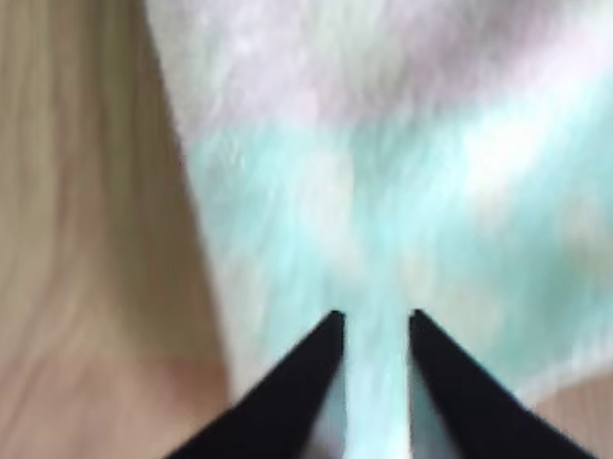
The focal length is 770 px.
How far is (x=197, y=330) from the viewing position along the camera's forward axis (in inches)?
7.49

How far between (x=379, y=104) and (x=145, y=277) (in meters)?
0.073

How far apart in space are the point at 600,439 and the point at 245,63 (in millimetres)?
158

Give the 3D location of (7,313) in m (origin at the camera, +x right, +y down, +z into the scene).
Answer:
(-0.064, 0.018, 0.175)

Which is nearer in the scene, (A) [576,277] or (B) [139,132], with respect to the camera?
(B) [139,132]

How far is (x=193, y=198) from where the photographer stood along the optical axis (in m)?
0.188

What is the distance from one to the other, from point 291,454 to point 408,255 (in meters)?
0.122

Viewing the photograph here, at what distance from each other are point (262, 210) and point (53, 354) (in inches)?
2.19

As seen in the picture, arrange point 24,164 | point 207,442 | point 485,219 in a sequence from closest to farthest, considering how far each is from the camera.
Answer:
point 207,442 → point 24,164 → point 485,219

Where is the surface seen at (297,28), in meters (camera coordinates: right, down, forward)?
(-0.002, -0.050, 0.190)

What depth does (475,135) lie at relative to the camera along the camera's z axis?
21.1 cm

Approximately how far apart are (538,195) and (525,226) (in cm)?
1.0

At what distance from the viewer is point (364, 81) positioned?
0.648 ft

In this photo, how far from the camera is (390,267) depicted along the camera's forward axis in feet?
0.661

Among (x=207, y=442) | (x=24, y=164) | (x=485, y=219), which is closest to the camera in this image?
(x=207, y=442)

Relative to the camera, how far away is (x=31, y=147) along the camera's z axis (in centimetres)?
17.6

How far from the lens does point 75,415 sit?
180 millimetres

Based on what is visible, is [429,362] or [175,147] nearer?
[429,362]

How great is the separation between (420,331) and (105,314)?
0.090 meters

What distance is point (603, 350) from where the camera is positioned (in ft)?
0.759

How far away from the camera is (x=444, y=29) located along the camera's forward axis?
204 millimetres

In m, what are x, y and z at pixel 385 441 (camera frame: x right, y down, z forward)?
(0.020, 0.054, 0.201)

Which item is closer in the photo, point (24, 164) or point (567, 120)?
point (24, 164)
